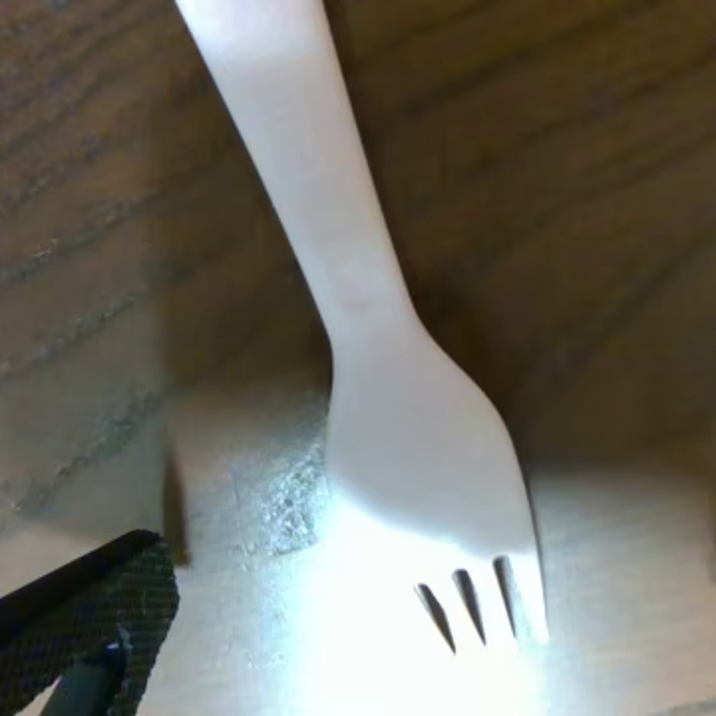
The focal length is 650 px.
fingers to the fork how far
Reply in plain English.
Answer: I'd put it at 2.1 cm.
